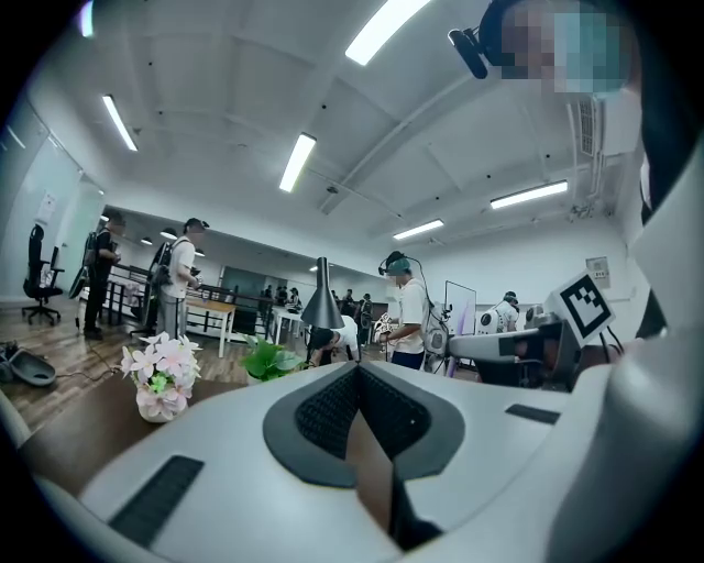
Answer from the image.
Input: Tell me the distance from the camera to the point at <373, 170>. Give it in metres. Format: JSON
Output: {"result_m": 2.56}
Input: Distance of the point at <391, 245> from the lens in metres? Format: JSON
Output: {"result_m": 5.08}
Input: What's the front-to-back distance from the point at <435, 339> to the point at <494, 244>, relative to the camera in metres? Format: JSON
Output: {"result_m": 1.95}
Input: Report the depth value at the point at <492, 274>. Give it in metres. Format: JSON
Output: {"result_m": 3.05}
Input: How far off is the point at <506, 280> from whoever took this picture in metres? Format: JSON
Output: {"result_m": 2.78}
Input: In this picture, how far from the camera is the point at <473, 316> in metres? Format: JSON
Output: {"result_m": 2.89}
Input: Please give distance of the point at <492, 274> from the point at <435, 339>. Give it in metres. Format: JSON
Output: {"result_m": 3.17}
